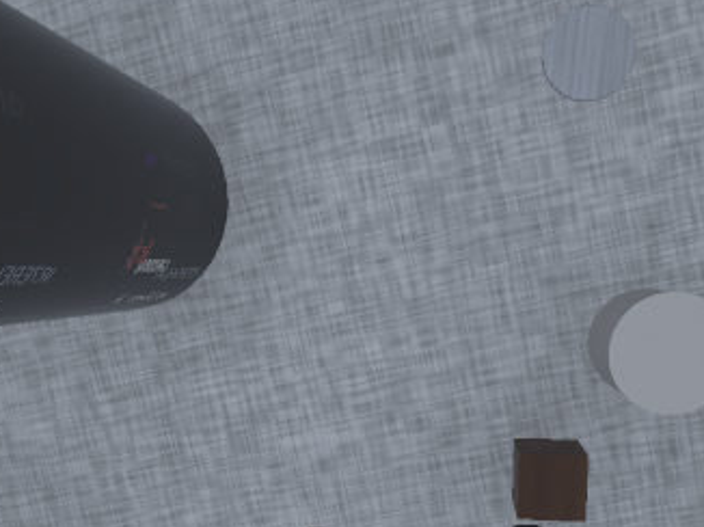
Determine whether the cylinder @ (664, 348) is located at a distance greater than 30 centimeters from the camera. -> No
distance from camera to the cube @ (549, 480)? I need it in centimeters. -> Its depth is about 19.0 centimeters.
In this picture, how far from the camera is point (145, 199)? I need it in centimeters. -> Close to 16.3 centimeters.
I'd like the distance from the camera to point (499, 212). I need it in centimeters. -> Close to 21.2 centimeters.
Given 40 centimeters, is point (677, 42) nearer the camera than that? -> Yes
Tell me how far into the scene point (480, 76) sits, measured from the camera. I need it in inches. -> 8.4 inches from the camera.
